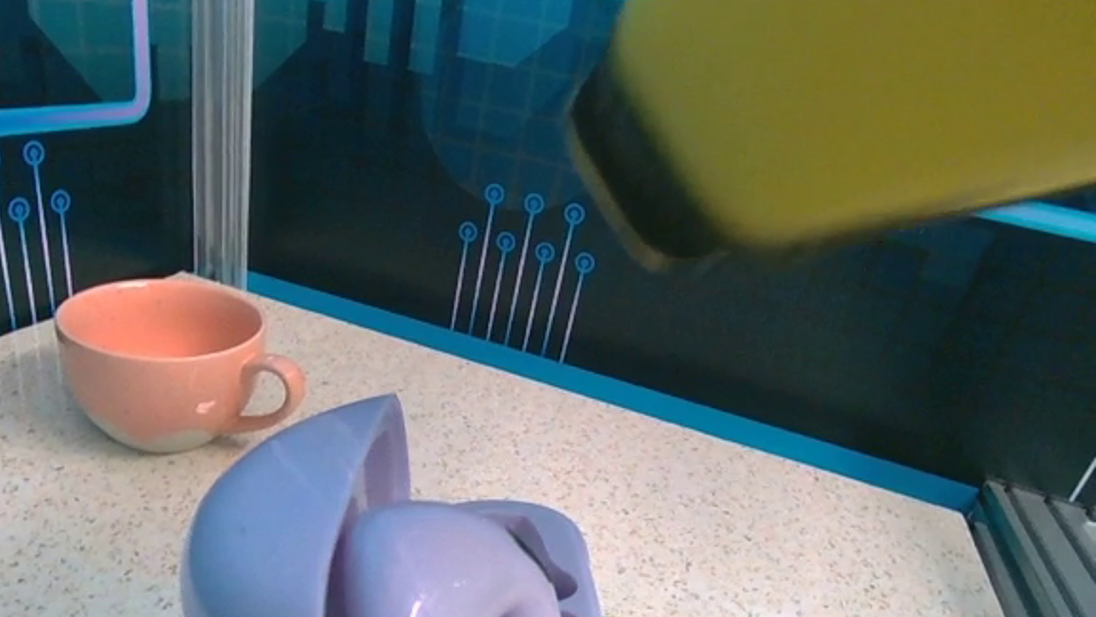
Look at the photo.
Pretend the robot grabs the salmon-pink ceramic cup and brings it to the lilac earbud. Does the gripper carry it left or right in the frame?
Answer: right
In this gripper camera view, is the salmon-pink ceramic cup narrow enough to fit between fingers that open to 25 cm?
Answer: yes
To end up at the salmon-pink ceramic cup, does the lilac earbud have to move farther from the camera or closer to it?
Answer: farther
On the screen, to get to the lilac earbud, which vertical direction does the salmon-pink ceramic cup need to take?
Answer: down
